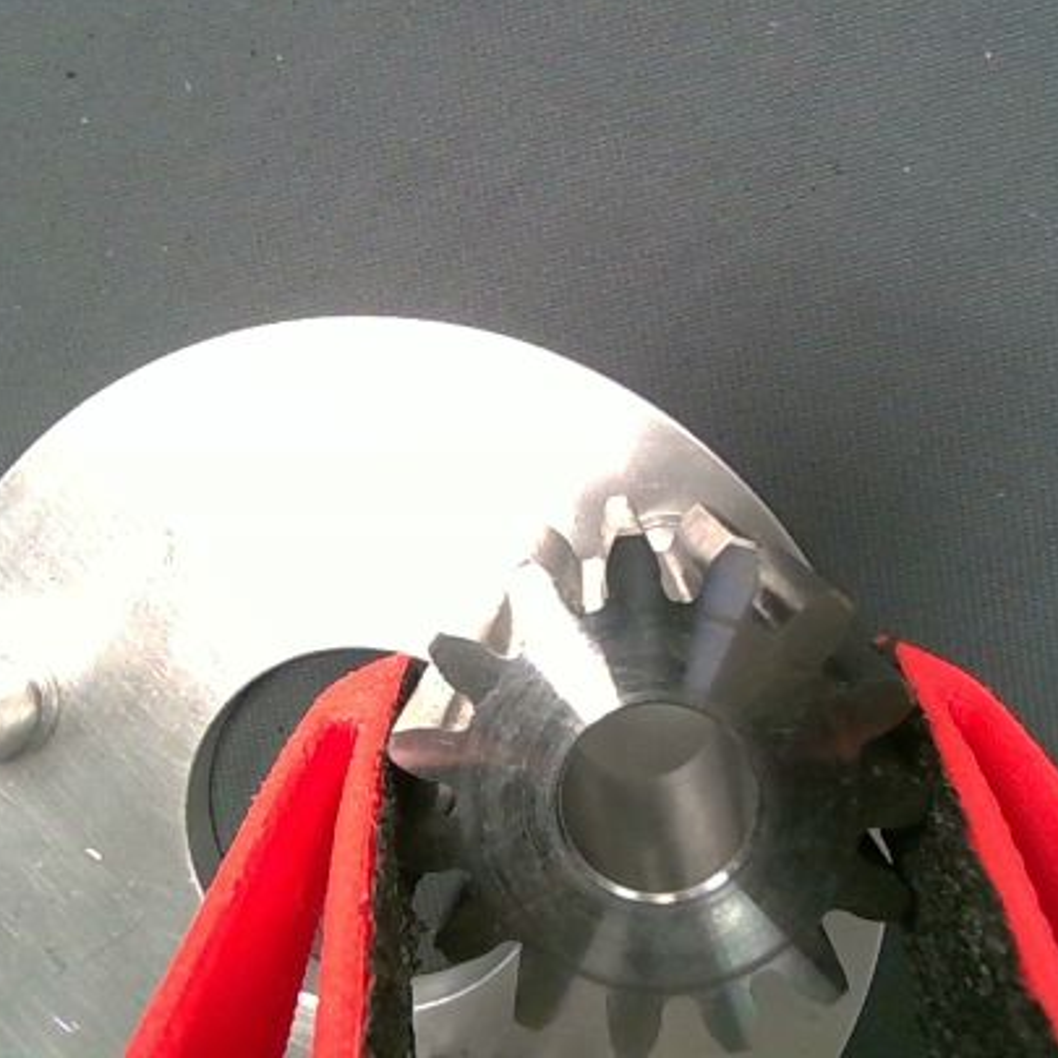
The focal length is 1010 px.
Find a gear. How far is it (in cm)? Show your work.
Pixel: (633, 863)
Edge pixels: (491, 620), (842, 971)
Size in pixels = √((842 − 491)² + (971 − 620)²) = 496 px
Physical size ≈ 3.8 cm
Distance = focal length × physical size ÷ size in pixels = 1010 × 3.8 ÷ 496 = 7.7 cm
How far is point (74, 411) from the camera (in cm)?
13.0
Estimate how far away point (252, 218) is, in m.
0.133
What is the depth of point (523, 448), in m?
0.126
